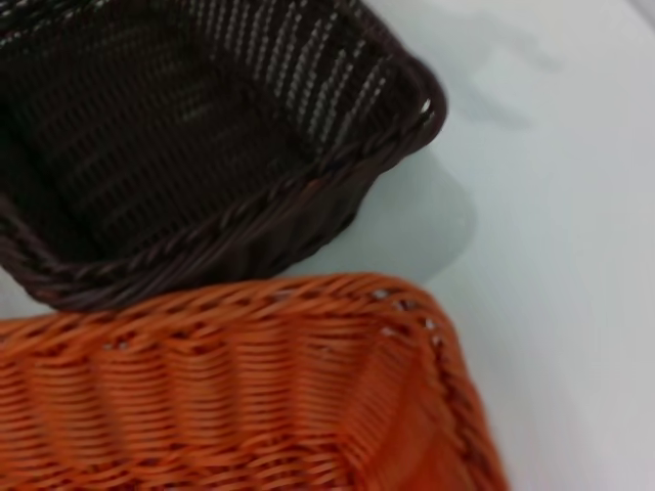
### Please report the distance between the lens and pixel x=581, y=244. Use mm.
I'd estimate 364 mm.

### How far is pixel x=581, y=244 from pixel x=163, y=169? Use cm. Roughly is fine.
Roughly 25 cm.

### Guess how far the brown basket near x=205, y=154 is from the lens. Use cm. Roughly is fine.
39 cm.

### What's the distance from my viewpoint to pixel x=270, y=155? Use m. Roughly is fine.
0.39 m from the camera.

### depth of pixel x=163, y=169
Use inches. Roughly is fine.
Estimated at 15 in.

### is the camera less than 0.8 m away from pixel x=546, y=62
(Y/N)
Y

